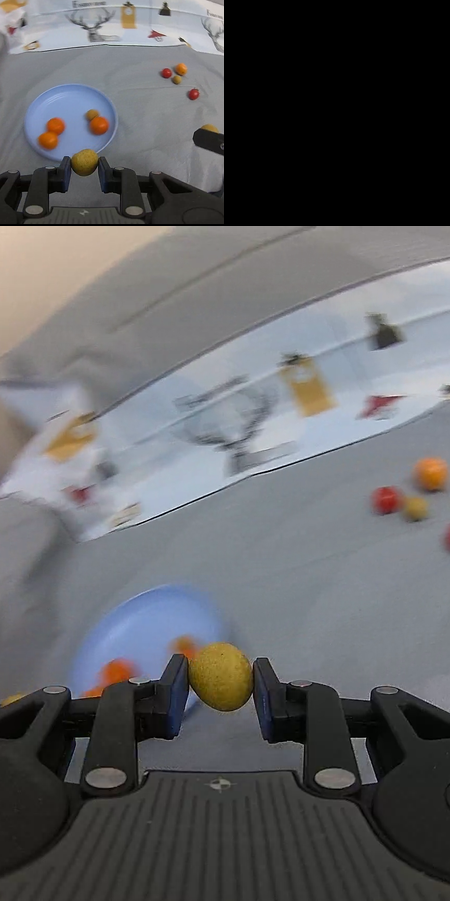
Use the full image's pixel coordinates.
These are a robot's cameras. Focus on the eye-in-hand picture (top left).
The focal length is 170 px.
Looking at the yellow fruit at 84,162 and the blue plate at 68,94, the one further back is the blue plate.
From the surface at 156,53 to the blue plate at 68,94 it is 14 in.
The surface at 156,53 is at a depth of 22 in.
